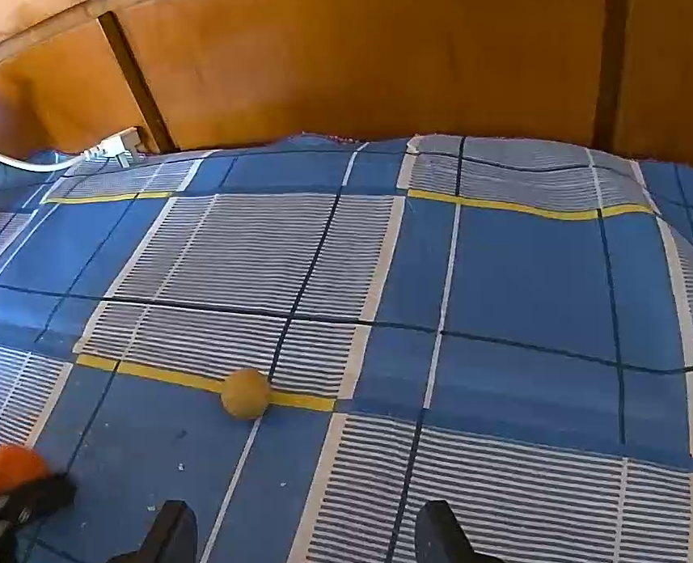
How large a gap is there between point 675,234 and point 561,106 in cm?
13.9

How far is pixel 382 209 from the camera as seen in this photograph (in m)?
0.316

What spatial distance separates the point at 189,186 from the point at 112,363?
0.545 feet

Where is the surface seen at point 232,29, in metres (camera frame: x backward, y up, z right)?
(-0.352, 0.204, -0.084)

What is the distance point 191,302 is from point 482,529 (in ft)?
0.669

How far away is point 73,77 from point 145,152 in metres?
0.110

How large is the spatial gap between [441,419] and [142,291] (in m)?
0.202

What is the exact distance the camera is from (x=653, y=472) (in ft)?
0.581

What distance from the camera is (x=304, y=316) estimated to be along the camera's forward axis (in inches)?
10.39

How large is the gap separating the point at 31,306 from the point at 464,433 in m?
0.303

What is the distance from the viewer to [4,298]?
32.2 centimetres

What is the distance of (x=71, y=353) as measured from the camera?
27.3cm

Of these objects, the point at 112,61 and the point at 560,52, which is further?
the point at 112,61

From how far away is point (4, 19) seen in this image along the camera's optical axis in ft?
1.147

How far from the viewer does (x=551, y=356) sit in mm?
226

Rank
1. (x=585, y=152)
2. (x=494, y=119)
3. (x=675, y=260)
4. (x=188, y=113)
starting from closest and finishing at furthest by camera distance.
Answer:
1. (x=675, y=260)
2. (x=585, y=152)
3. (x=494, y=119)
4. (x=188, y=113)

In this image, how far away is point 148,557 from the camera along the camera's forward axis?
78mm

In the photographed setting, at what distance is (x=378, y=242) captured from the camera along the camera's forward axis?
0.296 m

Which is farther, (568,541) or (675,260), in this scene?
(675,260)

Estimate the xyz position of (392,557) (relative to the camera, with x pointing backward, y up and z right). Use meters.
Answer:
(-0.172, -0.107, 0.020)

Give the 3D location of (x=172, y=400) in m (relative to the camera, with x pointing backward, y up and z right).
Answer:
(-0.240, -0.060, -0.090)

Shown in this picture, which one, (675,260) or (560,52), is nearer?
(675,260)

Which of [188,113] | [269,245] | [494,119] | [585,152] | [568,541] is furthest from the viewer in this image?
[188,113]
